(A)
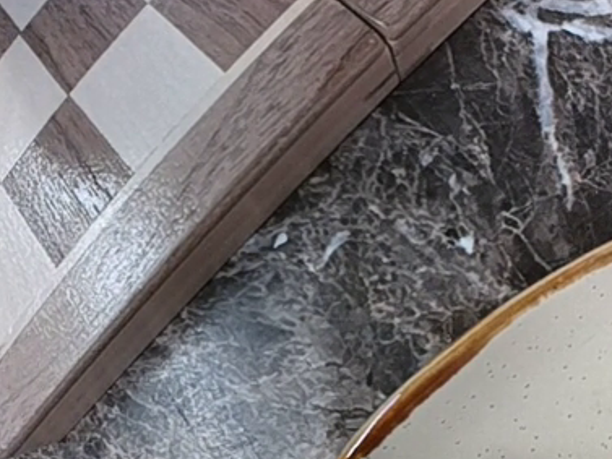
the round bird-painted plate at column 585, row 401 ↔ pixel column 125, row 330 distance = 10.2 cm
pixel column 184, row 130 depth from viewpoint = 11.7 cm
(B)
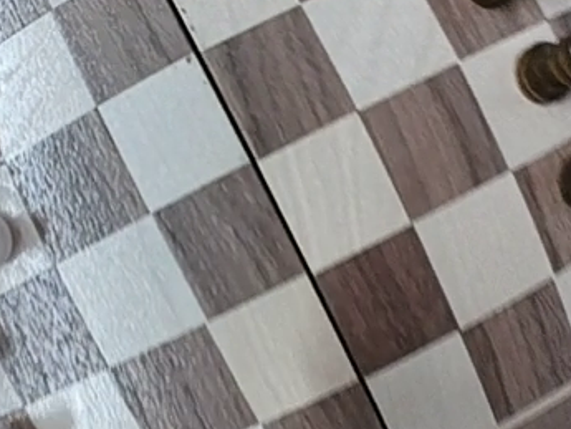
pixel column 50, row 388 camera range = 14.1 cm
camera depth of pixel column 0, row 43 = 13.6 cm
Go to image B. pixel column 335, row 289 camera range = 13.9 cm
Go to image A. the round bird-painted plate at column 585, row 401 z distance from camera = 10.2 cm
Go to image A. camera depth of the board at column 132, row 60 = 12.3 cm
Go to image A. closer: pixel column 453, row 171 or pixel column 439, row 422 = Pixel column 439, row 422
